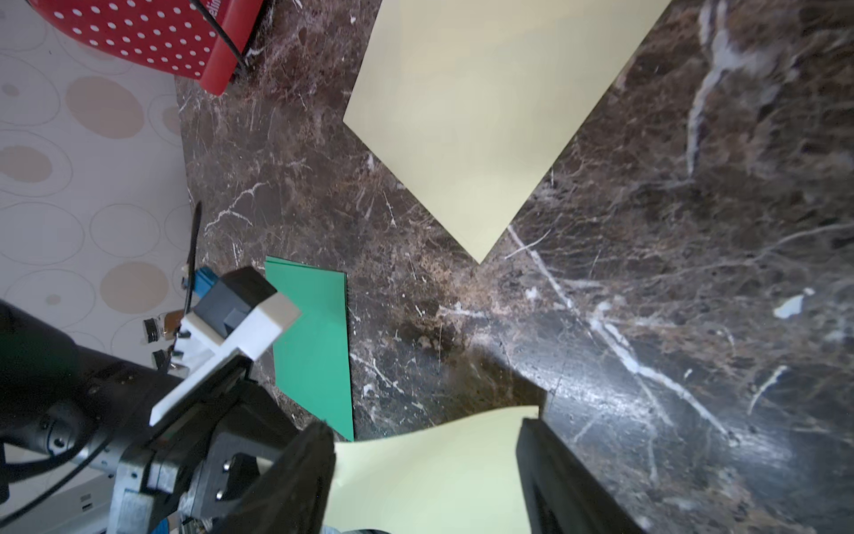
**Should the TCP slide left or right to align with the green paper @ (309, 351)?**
Left.

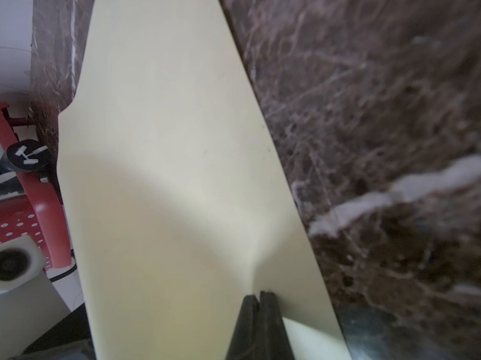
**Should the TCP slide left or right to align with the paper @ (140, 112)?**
Left.

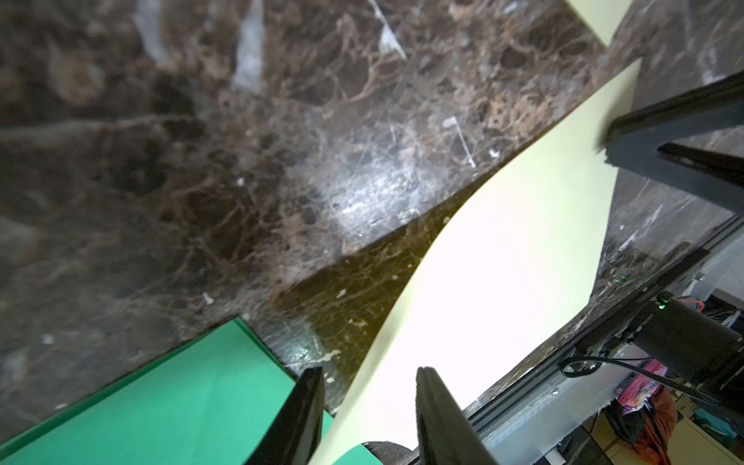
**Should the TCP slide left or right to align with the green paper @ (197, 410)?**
Left.

